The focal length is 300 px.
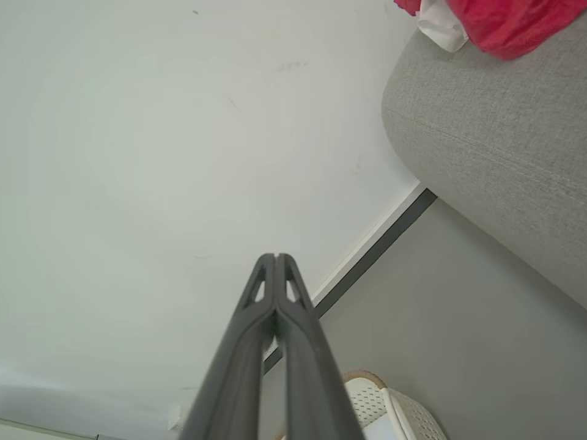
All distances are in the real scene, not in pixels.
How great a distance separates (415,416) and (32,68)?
0.78 m

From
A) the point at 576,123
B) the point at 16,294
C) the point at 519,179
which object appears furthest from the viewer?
the point at 16,294

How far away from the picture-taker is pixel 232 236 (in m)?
0.66

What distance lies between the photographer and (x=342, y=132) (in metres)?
0.59

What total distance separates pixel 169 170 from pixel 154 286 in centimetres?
29.4

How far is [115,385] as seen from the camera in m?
0.83

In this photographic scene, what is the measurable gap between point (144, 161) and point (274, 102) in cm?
26.3

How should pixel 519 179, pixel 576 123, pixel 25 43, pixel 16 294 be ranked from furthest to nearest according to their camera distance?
pixel 16 294 > pixel 25 43 > pixel 519 179 > pixel 576 123

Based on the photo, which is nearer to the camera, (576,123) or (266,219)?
(576,123)

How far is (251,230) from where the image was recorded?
65.8 centimetres

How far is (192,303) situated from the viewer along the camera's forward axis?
0.73 m

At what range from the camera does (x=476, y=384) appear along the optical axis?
447mm

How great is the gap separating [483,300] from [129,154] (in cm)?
67.5

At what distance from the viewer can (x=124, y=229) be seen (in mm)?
608

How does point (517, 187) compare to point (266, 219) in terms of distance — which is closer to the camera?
point (517, 187)

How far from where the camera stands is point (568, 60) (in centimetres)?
19.6

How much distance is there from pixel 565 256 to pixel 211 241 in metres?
0.58

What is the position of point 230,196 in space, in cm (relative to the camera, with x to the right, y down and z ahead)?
(-13.1, -4.8, 61.4)

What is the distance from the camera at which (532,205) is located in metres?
0.22

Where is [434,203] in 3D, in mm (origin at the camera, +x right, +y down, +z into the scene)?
(317, -36, 694)

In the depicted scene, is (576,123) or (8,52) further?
(8,52)

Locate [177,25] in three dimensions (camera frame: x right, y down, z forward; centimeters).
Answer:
(-18.0, -30.0, 46.8)
